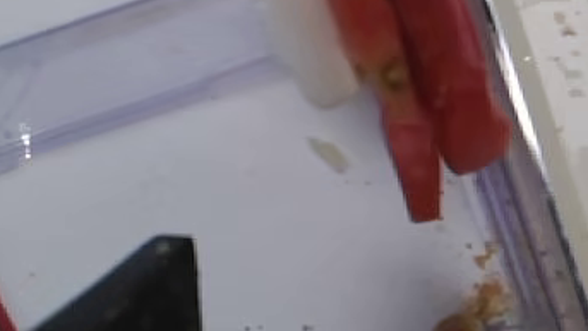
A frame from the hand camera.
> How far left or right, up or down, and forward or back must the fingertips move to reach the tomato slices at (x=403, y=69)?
Left by 0 millimeters, up by 5 millimeters, forward by 84 millimeters
